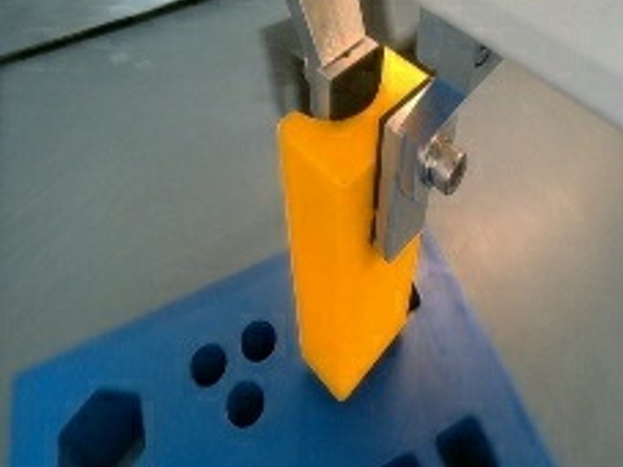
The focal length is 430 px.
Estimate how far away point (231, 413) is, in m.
0.21
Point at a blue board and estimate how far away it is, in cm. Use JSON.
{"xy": [157, 460], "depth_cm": 19.7}
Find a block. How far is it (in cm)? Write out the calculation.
Location: (352, 303)
Edges: (342, 399), (352, 119)
Size in pixels = √((352 − 342)² + (399 − 119)²) = 280 px
True size ≈ 10.0 cm
Distance from the camera = focal length × true size / size in pixels = 430 × 10.0 / 280 = 15.4 cm
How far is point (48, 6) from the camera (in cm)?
45.5
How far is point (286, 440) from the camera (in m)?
0.20
